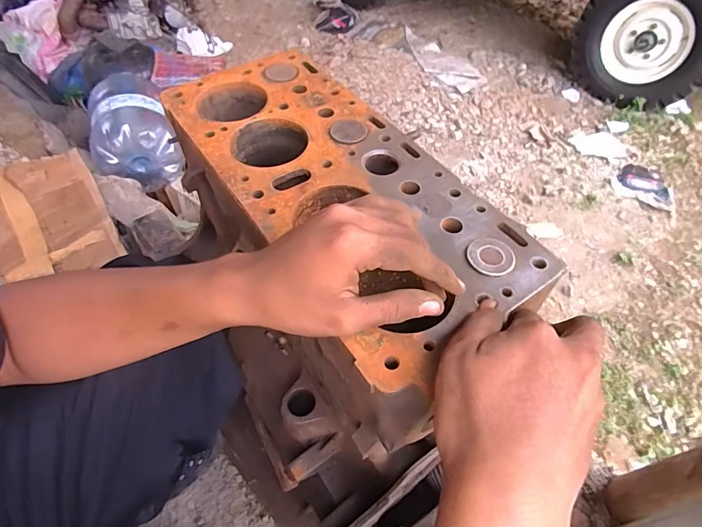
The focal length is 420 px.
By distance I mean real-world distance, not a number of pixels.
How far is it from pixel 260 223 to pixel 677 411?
142.3cm

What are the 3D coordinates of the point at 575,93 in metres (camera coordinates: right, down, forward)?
(1.307, -0.987, 2.467)

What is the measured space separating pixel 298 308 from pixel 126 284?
143mm

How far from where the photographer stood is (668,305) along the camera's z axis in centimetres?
152.1

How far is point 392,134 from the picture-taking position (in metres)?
0.433

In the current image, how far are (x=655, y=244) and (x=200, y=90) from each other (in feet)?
6.180

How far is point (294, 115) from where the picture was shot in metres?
0.450

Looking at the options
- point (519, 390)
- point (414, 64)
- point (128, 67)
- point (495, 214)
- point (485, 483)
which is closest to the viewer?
point (485, 483)

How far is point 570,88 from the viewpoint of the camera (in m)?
2.499

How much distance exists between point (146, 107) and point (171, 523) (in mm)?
1013

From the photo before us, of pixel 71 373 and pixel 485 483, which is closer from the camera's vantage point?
pixel 485 483

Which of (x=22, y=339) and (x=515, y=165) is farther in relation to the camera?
(x=515, y=165)

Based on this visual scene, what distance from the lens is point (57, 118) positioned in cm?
142.2

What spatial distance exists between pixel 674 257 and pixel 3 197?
84.46 inches

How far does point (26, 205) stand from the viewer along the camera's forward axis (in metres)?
0.866

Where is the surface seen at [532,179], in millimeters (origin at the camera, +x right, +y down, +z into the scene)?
(874, -407, 2046)

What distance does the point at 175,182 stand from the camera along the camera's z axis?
125.9 centimetres

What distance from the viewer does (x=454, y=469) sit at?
0.210 metres

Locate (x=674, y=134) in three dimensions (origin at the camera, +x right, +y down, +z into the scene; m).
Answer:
(1.676, -0.670, 2.201)

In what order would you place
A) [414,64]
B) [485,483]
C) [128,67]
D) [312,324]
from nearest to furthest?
1. [485,483]
2. [312,324]
3. [128,67]
4. [414,64]

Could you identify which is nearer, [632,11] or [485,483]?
[485,483]

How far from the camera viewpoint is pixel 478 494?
0.196m

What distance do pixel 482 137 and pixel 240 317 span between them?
2.213 metres
